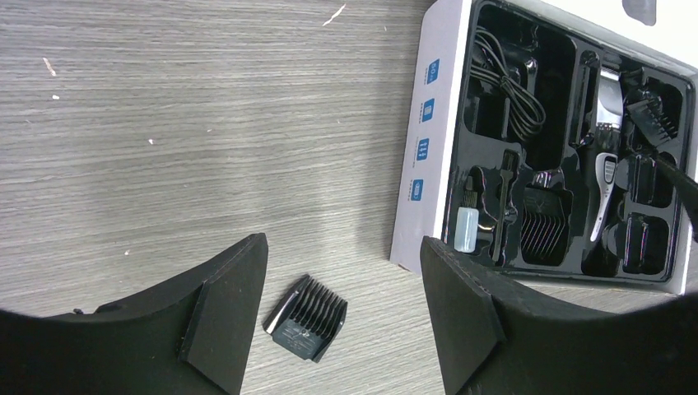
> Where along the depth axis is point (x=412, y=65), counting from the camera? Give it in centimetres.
29.1 cm.
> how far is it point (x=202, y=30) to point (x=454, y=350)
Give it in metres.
0.243 m.
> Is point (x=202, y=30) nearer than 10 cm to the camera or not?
No.
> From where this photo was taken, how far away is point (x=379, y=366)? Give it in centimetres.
28.9 cm.
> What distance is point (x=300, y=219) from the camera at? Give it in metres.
0.263 m.
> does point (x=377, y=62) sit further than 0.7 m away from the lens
No.
